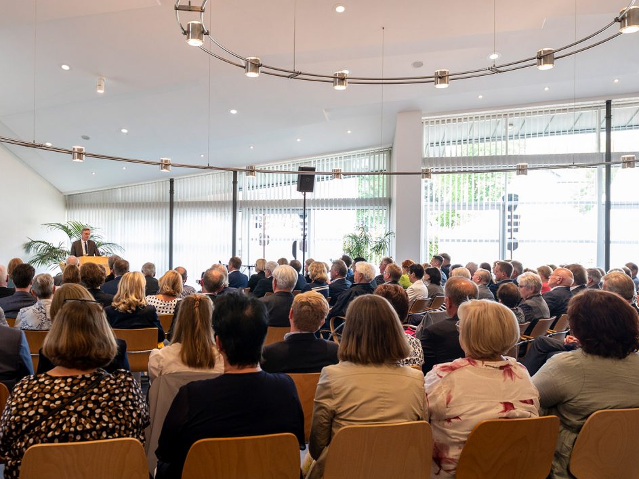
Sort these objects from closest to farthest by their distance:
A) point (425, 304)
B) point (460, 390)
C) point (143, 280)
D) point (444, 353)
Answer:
point (460, 390) < point (444, 353) < point (143, 280) < point (425, 304)

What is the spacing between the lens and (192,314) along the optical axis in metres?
2.59

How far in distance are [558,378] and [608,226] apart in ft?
41.3

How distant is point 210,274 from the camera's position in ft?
18.1

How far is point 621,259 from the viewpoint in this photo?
13624 millimetres

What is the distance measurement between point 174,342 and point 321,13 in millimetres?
6347

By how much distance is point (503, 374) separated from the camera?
2.26 m

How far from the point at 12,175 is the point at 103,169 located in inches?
88.6

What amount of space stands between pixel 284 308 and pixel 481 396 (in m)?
2.97

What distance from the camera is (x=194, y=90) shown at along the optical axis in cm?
1057

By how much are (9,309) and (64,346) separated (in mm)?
2971

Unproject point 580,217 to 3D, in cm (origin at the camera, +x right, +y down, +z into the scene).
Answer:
(636, -55, 1387)

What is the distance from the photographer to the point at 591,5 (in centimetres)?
827

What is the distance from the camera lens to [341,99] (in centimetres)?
1163

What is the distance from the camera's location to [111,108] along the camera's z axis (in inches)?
438

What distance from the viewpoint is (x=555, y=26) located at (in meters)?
9.13

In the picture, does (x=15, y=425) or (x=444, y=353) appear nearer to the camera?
(x=15, y=425)

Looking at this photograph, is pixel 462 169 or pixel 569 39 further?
pixel 462 169

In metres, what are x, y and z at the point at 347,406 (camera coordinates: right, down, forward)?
(0.11, 0.66, 2.17)

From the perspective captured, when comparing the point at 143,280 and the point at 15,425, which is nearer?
the point at 15,425

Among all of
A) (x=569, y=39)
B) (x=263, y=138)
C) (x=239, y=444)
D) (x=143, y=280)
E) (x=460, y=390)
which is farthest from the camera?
(x=263, y=138)

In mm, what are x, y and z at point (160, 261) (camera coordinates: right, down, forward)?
(-4870, 682, 16320)

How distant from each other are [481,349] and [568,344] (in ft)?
5.21
